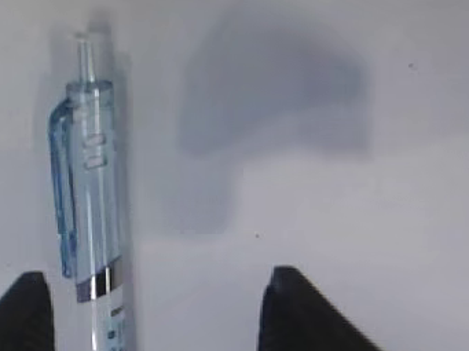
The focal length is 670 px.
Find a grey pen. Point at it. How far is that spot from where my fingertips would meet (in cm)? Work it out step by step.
Where the fingertips would meet: at (151, 288), depth ≈ 12.1 cm
Grey pen: at (83, 119), depth ≈ 15.4 cm
Forward = object depth - fingertip depth = 15.4 - 12.1 = 3.3 cm
Right of the fingertips ≈ -1.6 cm
Down from the fingertips ≈ -3.2 cm
Total distance = sqrt(forward^2 + right^2 + down^2) = sqrt(3.3^2 + (-1.6)^2 + (-3.2)^2) = 4.9 cm
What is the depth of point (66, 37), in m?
0.159
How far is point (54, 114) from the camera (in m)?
0.159
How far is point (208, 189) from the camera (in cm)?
16.4
